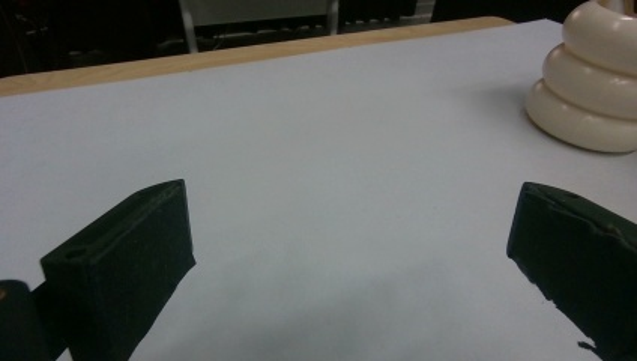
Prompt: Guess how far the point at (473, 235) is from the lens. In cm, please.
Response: Its depth is about 20.3 cm.

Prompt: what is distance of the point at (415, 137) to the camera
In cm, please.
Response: Roughly 27.8 cm from the viewpoint.

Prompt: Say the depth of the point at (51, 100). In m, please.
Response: Approximately 0.292 m.

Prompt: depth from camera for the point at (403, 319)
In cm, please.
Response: Estimated at 16.1 cm.

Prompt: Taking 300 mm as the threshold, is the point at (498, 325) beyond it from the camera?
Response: no

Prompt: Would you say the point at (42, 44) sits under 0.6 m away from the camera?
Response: no

